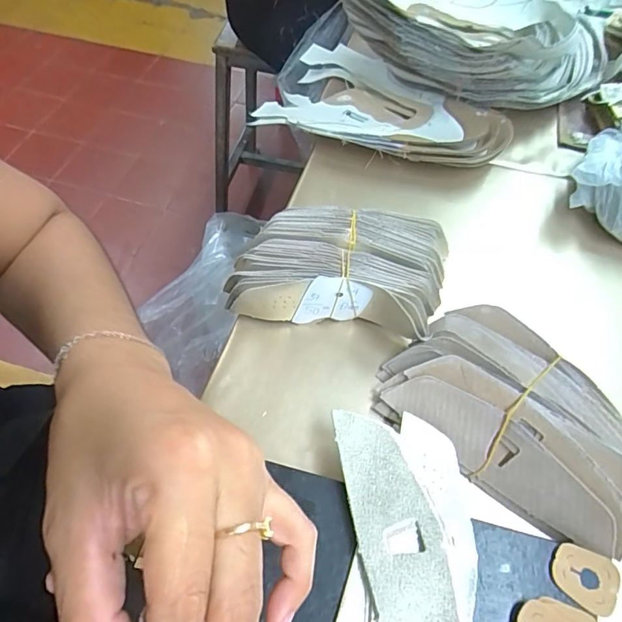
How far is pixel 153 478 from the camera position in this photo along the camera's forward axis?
0.453ft

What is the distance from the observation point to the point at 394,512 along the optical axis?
0.294m

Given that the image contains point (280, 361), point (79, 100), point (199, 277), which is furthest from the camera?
point (79, 100)

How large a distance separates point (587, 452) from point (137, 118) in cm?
178.7

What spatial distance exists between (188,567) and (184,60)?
2065 millimetres

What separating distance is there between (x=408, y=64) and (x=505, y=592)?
1.718ft

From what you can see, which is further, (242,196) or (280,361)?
(242,196)

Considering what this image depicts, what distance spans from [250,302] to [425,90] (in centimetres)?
38.1

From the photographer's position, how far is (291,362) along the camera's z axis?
0.386 metres

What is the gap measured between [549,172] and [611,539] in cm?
39.1

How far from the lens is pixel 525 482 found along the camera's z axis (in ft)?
1.029

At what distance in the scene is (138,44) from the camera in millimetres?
1999

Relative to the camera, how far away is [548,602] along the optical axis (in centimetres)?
27.3

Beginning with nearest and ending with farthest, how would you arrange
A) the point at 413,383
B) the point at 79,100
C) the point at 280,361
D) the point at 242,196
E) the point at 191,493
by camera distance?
1. the point at 191,493
2. the point at 413,383
3. the point at 280,361
4. the point at 242,196
5. the point at 79,100

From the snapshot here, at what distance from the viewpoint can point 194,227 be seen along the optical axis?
142.6cm

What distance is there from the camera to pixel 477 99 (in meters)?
0.548

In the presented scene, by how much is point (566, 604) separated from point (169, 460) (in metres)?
0.272

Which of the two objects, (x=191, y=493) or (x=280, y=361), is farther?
(x=280, y=361)

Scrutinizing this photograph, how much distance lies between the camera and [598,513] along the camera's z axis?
0.951 feet

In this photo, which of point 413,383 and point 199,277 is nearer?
point 413,383

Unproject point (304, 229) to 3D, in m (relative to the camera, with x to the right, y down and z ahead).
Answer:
(-0.006, -0.070, 0.400)

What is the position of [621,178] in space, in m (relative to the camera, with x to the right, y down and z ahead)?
(0.287, -0.122, 0.429)

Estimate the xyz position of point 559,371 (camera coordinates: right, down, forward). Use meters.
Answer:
(0.183, 0.045, 0.343)
